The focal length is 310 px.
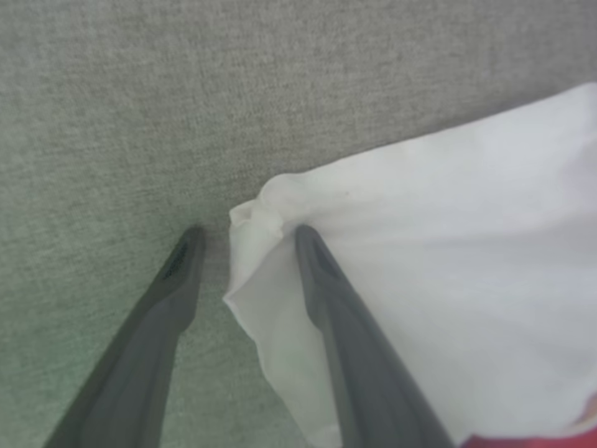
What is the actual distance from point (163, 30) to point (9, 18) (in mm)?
41

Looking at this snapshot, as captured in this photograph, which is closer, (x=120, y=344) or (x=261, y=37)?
(x=120, y=344)

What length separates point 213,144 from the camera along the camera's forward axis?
9.3 centimetres

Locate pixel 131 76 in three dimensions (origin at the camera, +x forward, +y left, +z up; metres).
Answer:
(0.082, 0.049, 0.043)

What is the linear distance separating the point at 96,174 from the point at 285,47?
0.070 meters

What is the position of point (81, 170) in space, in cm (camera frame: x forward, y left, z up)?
(8.2, 6.4, 1.6)

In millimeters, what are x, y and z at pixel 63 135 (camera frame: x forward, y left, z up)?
(79, 68, 26)

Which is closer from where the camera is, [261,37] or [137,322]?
[137,322]

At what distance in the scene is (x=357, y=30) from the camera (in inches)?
3.91

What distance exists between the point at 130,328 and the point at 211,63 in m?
0.077

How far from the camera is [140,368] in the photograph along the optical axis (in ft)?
0.203

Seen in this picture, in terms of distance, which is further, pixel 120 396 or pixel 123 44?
pixel 123 44

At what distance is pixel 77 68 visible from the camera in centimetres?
7.7

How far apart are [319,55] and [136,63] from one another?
0.057 metres

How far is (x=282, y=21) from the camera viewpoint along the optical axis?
9.2cm

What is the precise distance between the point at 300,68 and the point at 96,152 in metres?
0.068

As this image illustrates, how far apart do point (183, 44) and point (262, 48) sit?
2.4 centimetres

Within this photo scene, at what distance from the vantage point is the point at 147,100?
8.5 centimetres

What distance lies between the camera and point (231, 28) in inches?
3.45

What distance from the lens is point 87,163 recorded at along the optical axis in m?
0.082

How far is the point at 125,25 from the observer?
0.078m
